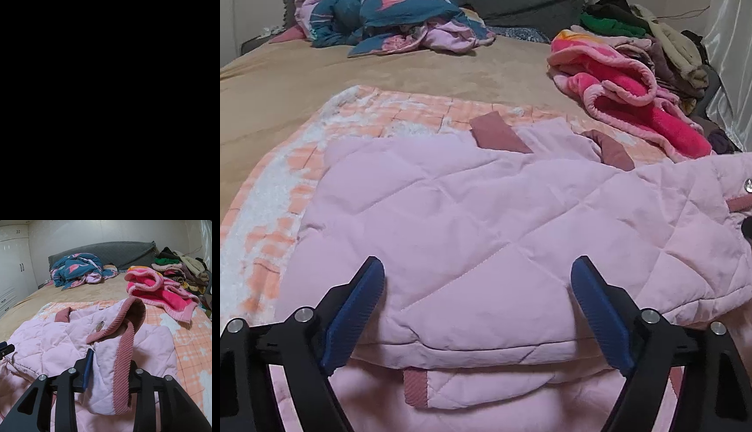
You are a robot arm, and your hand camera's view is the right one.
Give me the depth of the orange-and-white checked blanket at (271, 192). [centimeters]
23.4
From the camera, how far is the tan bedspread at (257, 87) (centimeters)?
46.6
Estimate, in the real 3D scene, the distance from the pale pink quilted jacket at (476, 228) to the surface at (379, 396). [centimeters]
11.3
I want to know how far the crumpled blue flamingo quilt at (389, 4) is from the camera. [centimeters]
66.9
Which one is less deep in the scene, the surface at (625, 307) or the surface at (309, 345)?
surface at (309, 345)
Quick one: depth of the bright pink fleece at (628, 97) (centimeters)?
51.7
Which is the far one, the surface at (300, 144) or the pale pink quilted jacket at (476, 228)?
surface at (300, 144)
